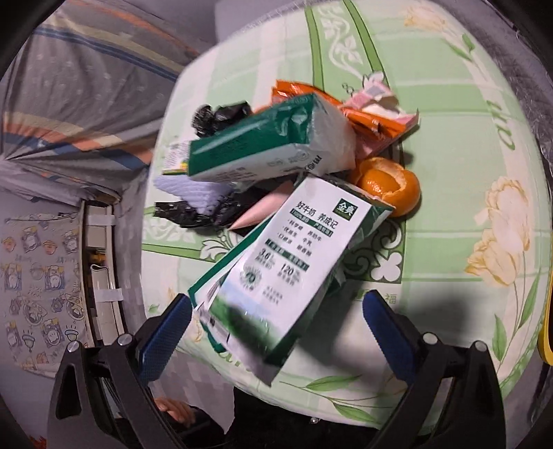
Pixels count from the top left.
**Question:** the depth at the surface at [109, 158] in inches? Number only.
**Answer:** 52.6

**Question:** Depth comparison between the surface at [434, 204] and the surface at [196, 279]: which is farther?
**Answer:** surface at [196, 279]

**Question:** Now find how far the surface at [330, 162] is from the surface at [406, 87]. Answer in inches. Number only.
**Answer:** 6.7

